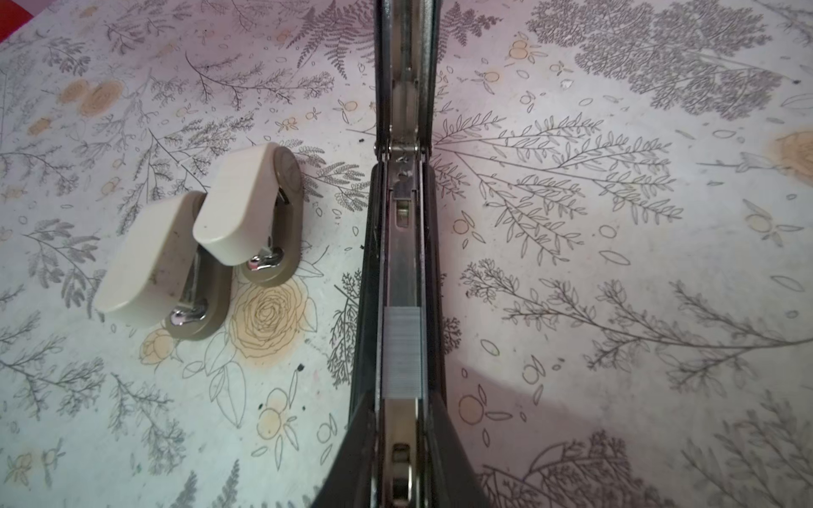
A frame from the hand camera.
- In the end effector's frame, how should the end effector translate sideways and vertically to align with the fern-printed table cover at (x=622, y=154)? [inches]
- right by 4.3 inches; up by 2.5 inches
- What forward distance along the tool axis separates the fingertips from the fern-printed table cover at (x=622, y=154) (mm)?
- 79 millimetres
